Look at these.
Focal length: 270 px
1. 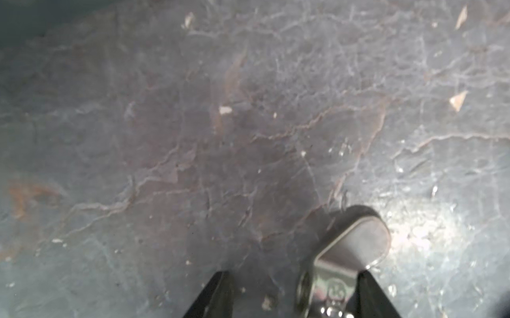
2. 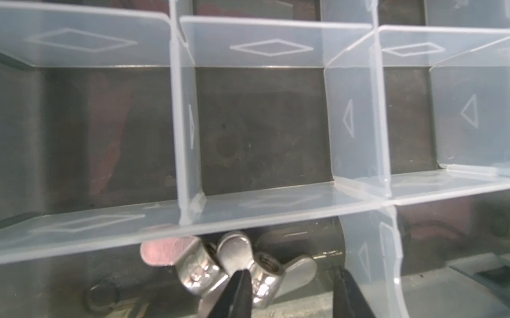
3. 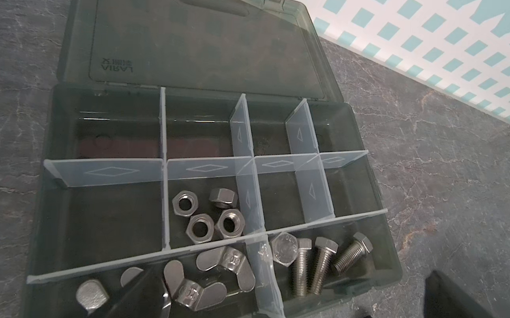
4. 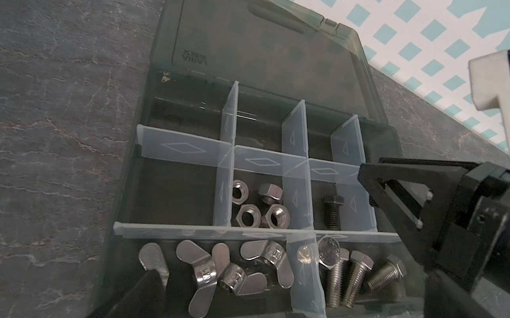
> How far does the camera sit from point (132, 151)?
20.6 cm
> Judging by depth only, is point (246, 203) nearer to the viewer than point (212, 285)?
no
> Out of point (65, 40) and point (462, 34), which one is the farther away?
point (462, 34)
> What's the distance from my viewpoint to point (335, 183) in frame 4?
31.7 cm
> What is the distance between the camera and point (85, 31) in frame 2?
9.8 cm
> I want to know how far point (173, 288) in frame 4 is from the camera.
22.6 cm
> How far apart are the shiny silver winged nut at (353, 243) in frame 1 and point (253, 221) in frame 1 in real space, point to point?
3.6 cm
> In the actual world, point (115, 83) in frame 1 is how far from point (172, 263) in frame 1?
6.1 cm
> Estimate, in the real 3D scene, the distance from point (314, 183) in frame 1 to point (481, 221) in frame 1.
6.1 cm
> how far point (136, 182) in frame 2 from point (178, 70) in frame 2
7.4 cm
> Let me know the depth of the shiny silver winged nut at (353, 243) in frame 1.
9.1 cm
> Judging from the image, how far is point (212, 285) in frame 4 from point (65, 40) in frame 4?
25.1 cm
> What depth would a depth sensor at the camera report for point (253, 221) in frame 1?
9.6 cm
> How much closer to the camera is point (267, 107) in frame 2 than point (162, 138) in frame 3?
7.7 cm
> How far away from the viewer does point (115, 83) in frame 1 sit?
9.1 cm
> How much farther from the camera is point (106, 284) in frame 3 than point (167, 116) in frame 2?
8.4 cm
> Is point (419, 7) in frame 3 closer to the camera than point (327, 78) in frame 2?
no
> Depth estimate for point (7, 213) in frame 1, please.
10.6 cm
